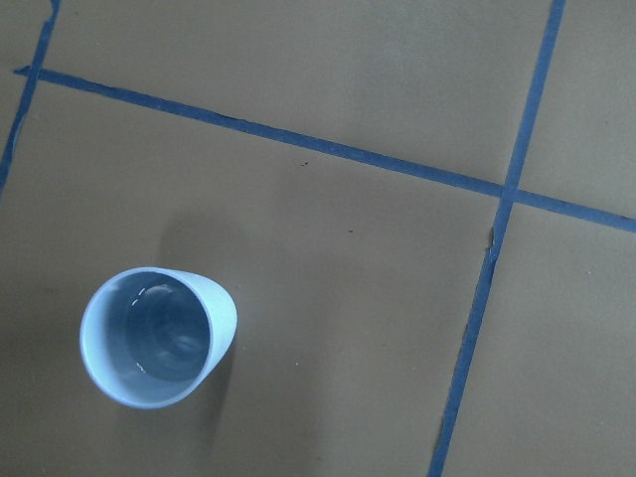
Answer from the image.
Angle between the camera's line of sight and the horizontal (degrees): 85
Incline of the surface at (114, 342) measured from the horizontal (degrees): 86
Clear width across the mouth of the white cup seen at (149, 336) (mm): 75
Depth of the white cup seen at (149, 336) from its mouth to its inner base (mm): 93
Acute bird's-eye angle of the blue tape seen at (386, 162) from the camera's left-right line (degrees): 15
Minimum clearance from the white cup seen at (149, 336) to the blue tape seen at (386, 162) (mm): 117
